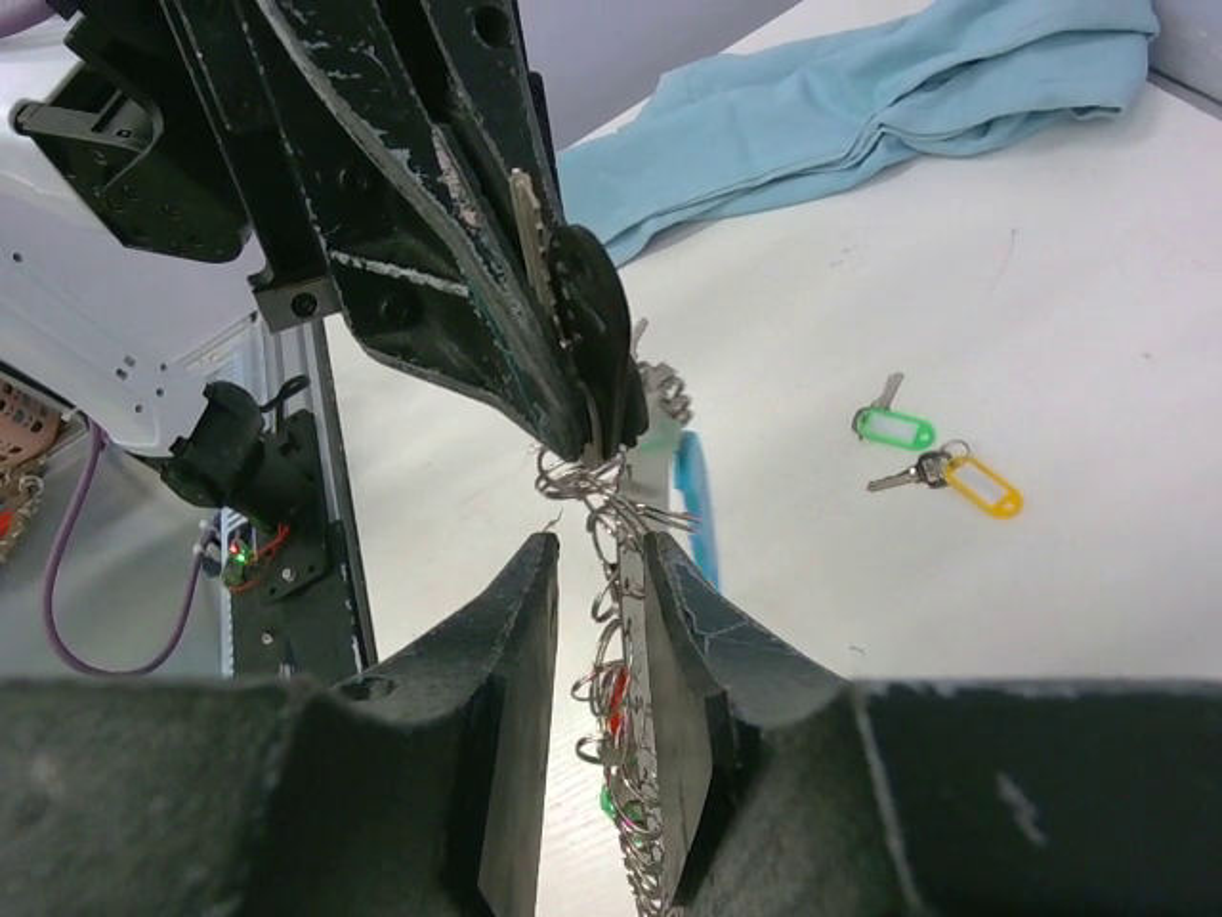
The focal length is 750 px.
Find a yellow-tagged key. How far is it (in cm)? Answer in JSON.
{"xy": [969, 476], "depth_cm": 44.8}
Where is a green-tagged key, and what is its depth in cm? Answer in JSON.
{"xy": [881, 425], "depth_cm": 48.7}
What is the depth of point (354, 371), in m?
0.739
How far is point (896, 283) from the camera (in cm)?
53.8
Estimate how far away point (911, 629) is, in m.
0.419
